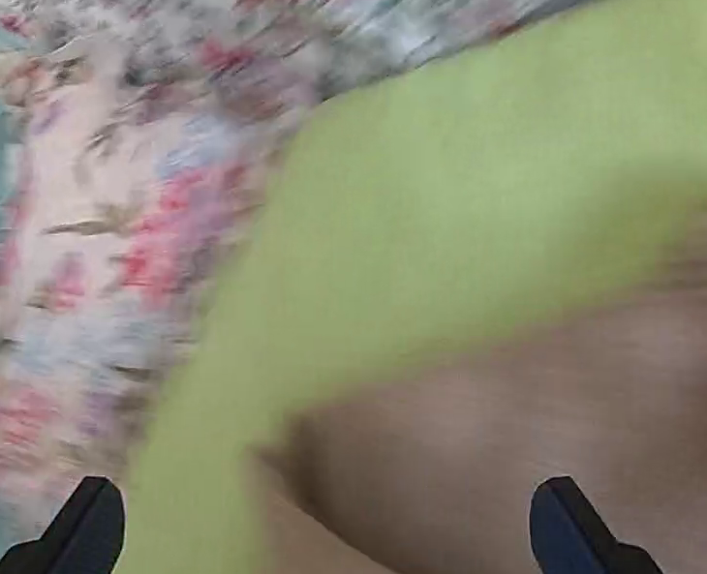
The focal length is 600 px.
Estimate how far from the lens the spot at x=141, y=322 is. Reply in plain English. The photo places the spot at x=141, y=322 at a depth of 15 inches.
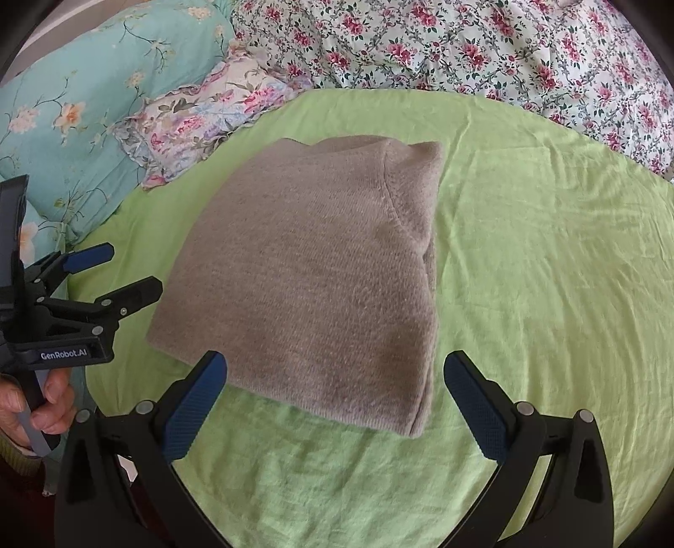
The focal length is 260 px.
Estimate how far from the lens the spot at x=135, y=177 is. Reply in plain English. The photo places the spot at x=135, y=177 at a depth of 17 inches.
